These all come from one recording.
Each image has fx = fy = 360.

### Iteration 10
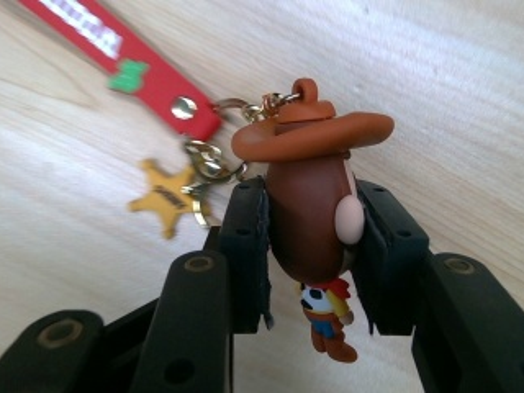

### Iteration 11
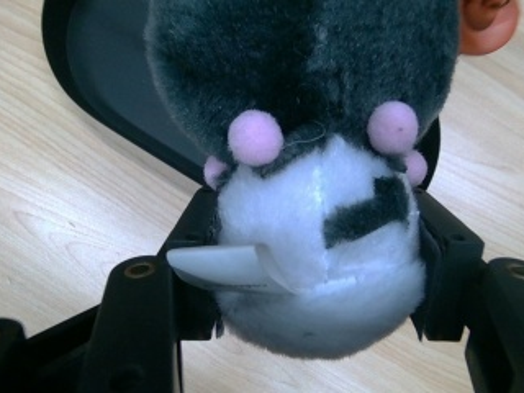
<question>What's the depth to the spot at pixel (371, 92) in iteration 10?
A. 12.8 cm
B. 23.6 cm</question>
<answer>A</answer>
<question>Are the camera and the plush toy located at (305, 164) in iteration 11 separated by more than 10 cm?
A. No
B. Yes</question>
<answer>A</answer>
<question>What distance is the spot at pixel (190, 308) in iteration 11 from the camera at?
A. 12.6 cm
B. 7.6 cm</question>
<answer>B</answer>
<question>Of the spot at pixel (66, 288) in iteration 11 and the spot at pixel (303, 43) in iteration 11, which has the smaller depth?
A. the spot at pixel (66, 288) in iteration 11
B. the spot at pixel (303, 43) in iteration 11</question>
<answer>B</answer>
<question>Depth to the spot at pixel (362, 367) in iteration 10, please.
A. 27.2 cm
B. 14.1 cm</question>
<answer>B</answer>
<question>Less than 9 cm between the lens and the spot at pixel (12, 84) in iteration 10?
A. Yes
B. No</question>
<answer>B</answer>
